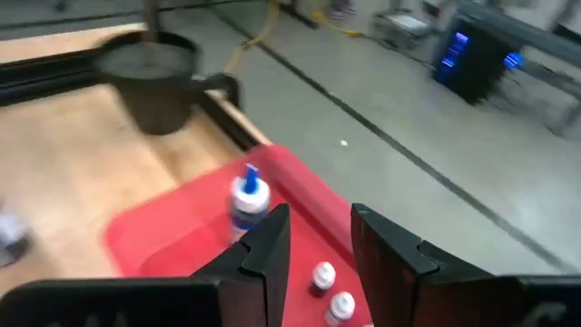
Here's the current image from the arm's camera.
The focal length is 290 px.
The blue-capped bottle at x=248, y=195 is on the left or the right of the end effector? left
i need the depth for the blue-capped bottle at x=248, y=195 23.4 cm
